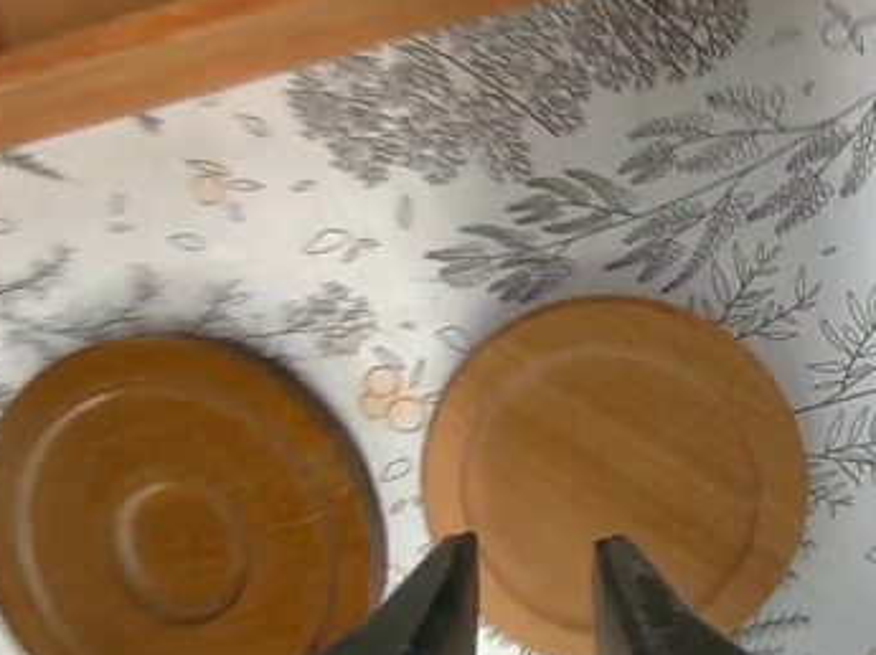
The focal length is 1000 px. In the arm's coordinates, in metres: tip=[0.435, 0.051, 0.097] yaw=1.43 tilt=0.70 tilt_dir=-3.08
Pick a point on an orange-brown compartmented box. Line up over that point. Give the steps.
Orange-brown compartmented box: at (100, 67)
Where the gripper would land: (599, 446)
Error right in the image ≈ -0.092 m
Error up in the image ≈ 0.080 m
Image right, in the arm's axes = (cos(yaw), sin(yaw)) = (cos(1.43), sin(1.43)) = (0.140, 0.990)
Image up, in the arm's axes = (-sin(yaw), cos(yaw)) = (-0.990, 0.140)
Move = error right · image right + error up · image up = -0.092 · (0.140, 0.990) + 0.080 · (-0.990, 0.140) = (-0.092, -0.080) m
New position = tip + move = (0.435, 0.051) + (-0.092, -0.080) = (0.343, -0.029) m
Distance to move = √((-0.092)² + (-0.080)²) = 0.122 m
Lined up already (within 0.02 m)? 0.122 ≥ 0.02, so no
